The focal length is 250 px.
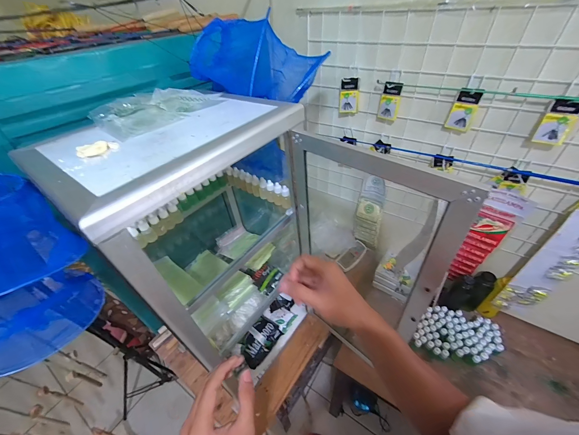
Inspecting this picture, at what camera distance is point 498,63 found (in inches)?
21.09

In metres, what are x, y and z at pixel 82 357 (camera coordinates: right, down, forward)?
(-1.229, 0.830, 1.461)

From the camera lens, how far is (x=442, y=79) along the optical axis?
1.985 ft

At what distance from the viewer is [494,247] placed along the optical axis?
0.73 meters

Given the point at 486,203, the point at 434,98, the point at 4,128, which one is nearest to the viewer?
the point at 4,128

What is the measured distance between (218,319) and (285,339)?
27.3cm

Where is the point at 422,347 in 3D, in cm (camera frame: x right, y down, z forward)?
(43.6, 42.6, 80.8)

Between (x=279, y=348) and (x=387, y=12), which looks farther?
(x=279, y=348)

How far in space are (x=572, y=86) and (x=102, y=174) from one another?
0.85 meters

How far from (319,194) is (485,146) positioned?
566 millimetres

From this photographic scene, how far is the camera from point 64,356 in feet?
2.95

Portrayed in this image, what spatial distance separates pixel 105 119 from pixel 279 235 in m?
0.67

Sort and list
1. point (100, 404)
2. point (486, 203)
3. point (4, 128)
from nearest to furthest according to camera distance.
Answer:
point (4, 128)
point (486, 203)
point (100, 404)

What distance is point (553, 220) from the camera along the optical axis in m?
0.63

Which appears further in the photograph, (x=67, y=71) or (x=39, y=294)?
(x=39, y=294)

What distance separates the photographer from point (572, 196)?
58.2 centimetres

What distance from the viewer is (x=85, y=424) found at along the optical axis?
4.319 feet

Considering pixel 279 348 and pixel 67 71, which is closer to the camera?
pixel 67 71

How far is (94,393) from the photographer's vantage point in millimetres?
1321

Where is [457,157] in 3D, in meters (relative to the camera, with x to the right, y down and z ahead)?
(0.464, -0.164, 0.678)

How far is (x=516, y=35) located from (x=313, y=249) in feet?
2.52

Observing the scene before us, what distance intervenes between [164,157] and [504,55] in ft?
2.32

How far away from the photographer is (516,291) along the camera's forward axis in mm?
756
